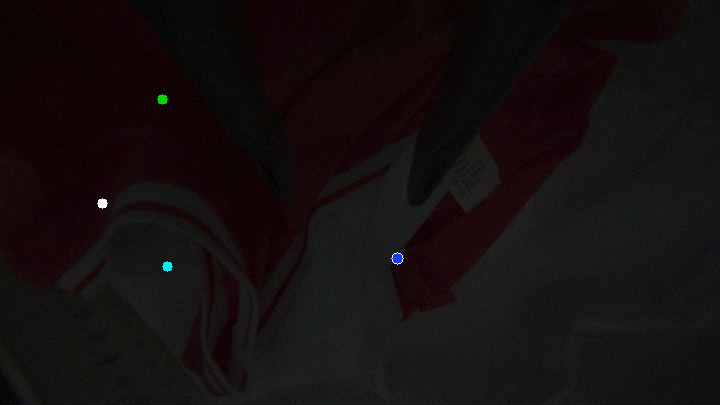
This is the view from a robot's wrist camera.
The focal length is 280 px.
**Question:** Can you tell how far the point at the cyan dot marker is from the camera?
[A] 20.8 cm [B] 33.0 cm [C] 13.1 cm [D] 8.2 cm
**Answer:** [C] 13.1 cm

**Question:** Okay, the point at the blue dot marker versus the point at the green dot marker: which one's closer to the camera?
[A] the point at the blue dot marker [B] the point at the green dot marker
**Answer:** [B] the point at the green dot marker

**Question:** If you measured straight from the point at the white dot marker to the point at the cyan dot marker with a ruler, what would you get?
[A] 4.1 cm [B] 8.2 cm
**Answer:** [A] 4.1 cm

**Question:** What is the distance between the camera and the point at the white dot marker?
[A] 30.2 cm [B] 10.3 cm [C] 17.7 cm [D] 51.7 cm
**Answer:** [B] 10.3 cm

